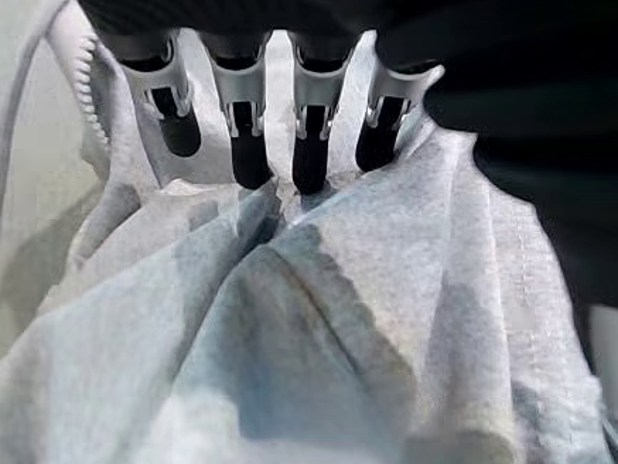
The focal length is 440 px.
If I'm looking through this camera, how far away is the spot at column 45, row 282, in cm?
28.6 centimetres
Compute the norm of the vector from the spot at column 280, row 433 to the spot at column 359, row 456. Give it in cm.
1.9 centimetres
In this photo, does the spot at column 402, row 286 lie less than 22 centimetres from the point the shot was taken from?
Yes
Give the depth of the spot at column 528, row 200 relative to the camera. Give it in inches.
2.5 inches
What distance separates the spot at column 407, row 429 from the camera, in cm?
11.0 centimetres
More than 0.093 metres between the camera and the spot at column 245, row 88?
Yes
